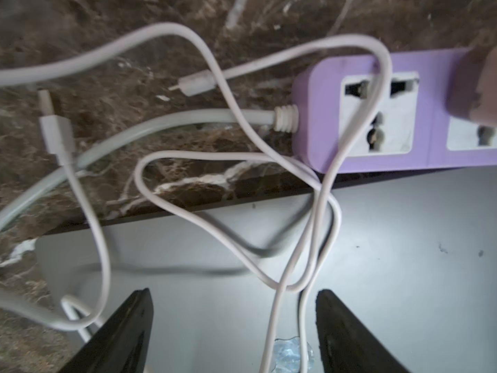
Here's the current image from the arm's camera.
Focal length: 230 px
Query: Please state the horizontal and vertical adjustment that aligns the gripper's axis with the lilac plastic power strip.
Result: right: 3.8 cm; up: 7.4 cm
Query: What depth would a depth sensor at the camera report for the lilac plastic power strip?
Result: 10.2 cm
